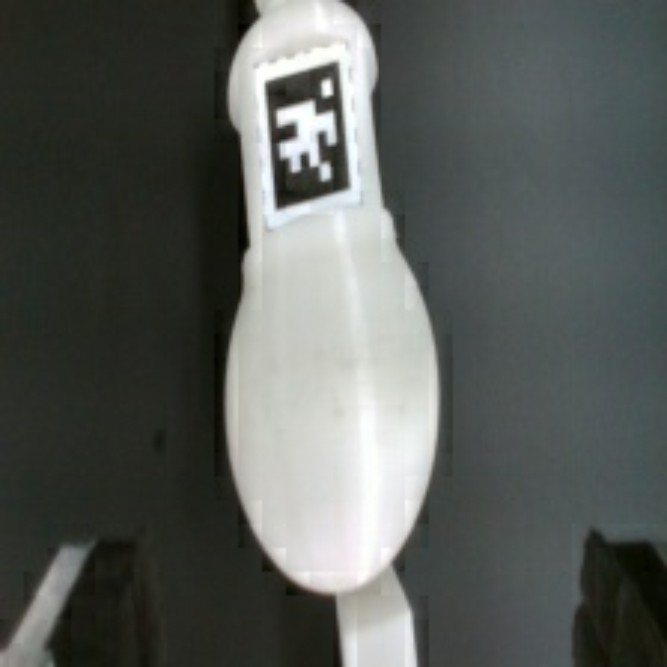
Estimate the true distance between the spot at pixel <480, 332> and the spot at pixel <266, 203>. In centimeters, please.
8.8
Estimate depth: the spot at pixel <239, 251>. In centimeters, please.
16.3
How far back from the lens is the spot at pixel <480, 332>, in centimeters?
17.1
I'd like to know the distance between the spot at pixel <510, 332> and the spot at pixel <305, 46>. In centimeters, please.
9.6
